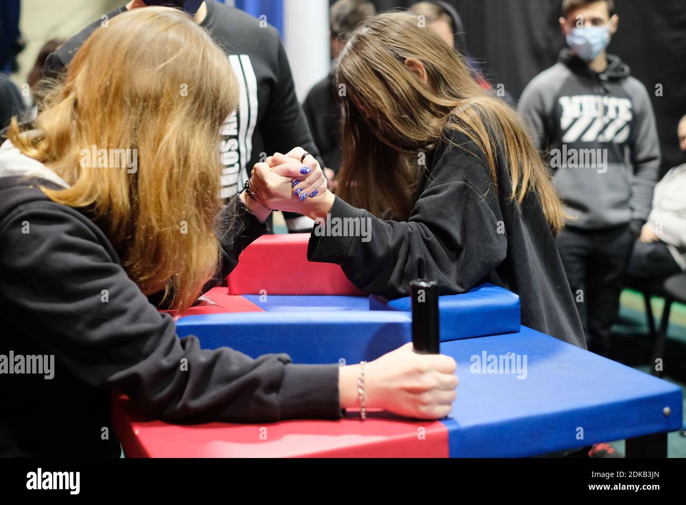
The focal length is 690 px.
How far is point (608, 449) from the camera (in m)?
2.570
